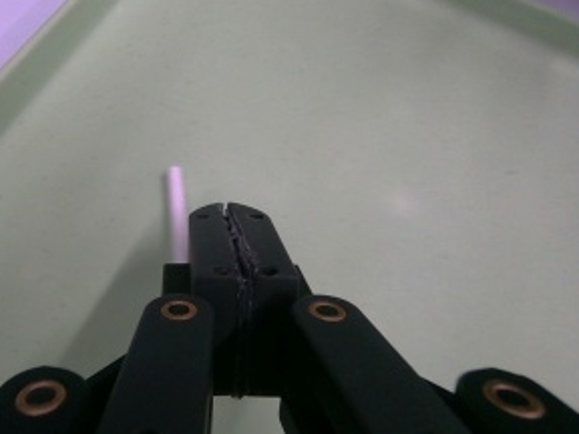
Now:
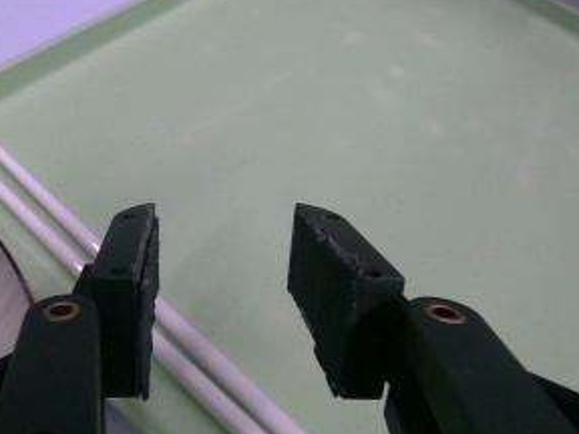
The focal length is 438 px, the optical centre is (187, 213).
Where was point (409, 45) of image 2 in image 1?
[367, 232]
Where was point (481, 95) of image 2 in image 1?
[523, 330]
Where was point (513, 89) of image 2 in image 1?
[571, 281]
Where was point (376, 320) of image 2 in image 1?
on the gripper
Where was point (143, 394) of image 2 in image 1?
on the gripper
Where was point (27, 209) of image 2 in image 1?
out of view
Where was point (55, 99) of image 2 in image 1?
out of view
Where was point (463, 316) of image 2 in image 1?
on the gripper
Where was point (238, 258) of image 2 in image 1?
out of view
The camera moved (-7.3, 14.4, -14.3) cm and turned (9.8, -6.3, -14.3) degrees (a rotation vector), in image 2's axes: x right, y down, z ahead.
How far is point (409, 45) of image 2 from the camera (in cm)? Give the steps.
Match in image 1: (367, 232)
Lens distortion: small
Corrected for the turn = (367, 232) rotated by (-9.8, 6.3, 14.3) degrees = (412, 365)
Shift in y = 365 - 45 = 320 px
Pixels from centre = 365 - 213 = 152 px
Depth = (focal length × move down - pixels from centre × move ahead) / shift = (438 × 14.4 - 152 × (-14.3)) / 320 = (6307.2 - (-2173.6)) / 320 = 8480.8 / 320 = 26.5 cm
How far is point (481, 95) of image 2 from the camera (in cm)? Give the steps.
Match in image 1: (523, 330)
Lens distortion: small
Corrected for the turn = (523, 330) rotated by (-9.8, 6.3, 14.3) degrees = (583, 535)
Shift in y = 535 - 95 = 440 px
Pixels from centre = 535 - 213 = 322 px
Depth = (focal length × move down - pixels from centre × move ahead) / shift = (438 × 14.4 - 322 × (-14.3)) / 440 = (6307.2 - (-4604.6)) / 440 = 10911.8 / 440 = 24.8 cm
